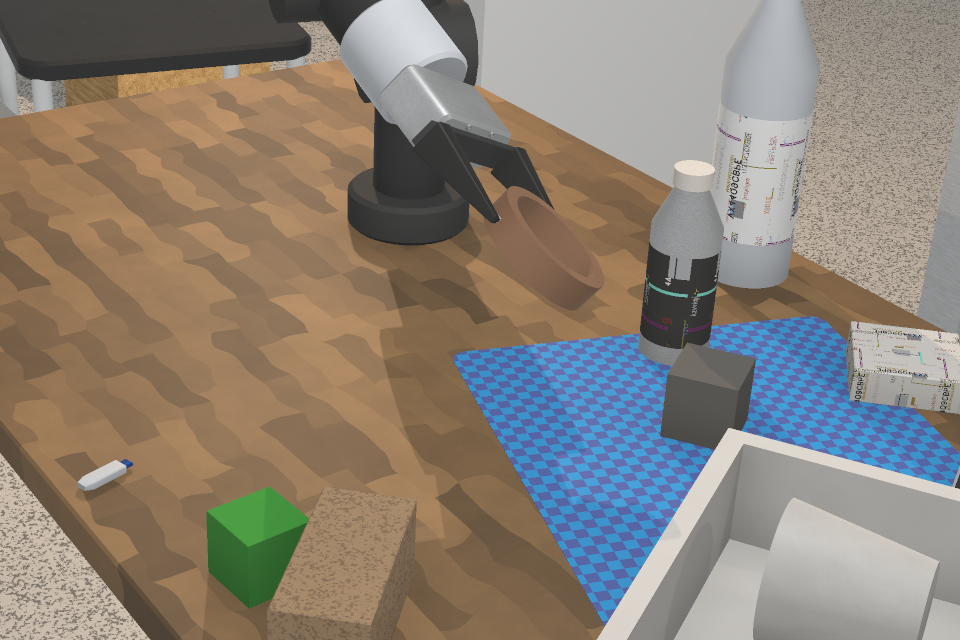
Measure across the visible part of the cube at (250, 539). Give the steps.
True size ≈ 6.3 cm
Opposite edges: (218, 580), (284, 498)
Size in pixels = √((284 − 218)² + (580 − 498)²) = 105 px
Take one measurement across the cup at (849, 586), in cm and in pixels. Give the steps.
True size ≈ 9.1 cm
Opposite edges: (765, 566), (930, 607)
Size in pixels = √((930 − 765)² + (607 − 566)²) = 170 px
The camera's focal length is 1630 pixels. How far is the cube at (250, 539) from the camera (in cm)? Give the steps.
Depth = focal length × true size ÷ size in pixels = 1630 × 6.3 ÷ 105 = 97.8 cm
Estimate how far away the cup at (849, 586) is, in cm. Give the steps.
Depth = focal length × true size ÷ size in pixels = 1630 × 9.1 ÷ 170 = 87.3 cm
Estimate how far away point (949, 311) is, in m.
2.612
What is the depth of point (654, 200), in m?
1.530
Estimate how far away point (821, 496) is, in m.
1.003
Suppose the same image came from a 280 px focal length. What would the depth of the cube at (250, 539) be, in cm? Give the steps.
Depth = focal length × true size ÷ size in pixels = 280 × 6.3 ÷ 105 = 16.8 cm
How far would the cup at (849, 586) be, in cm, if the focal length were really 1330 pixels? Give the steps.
Depth = focal length × true size ÷ size in pixels = 1330 × 9.1 ÷ 170 = 71.2 cm
